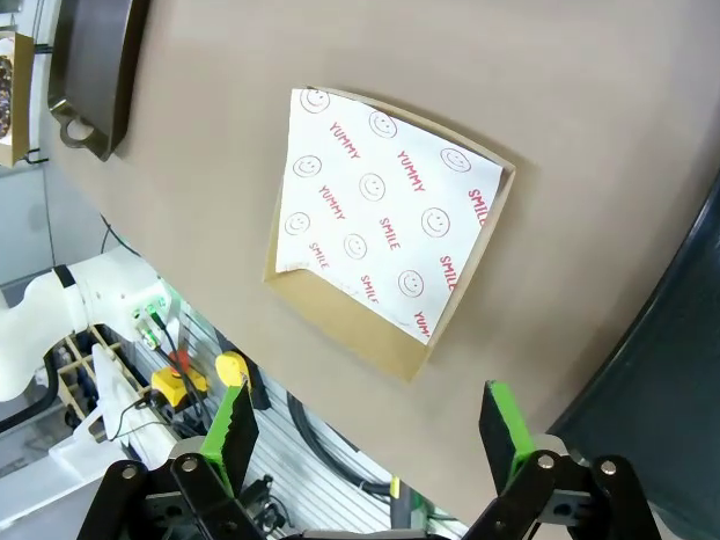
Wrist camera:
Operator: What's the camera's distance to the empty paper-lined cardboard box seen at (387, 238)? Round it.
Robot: 10 inches
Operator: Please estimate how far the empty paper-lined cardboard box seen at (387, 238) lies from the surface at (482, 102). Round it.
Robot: 4 inches
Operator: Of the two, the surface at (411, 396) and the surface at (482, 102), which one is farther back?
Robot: the surface at (411, 396)
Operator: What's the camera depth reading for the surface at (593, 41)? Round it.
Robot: 6 inches
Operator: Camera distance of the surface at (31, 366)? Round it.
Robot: 20 inches
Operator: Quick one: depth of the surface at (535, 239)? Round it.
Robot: 8 inches
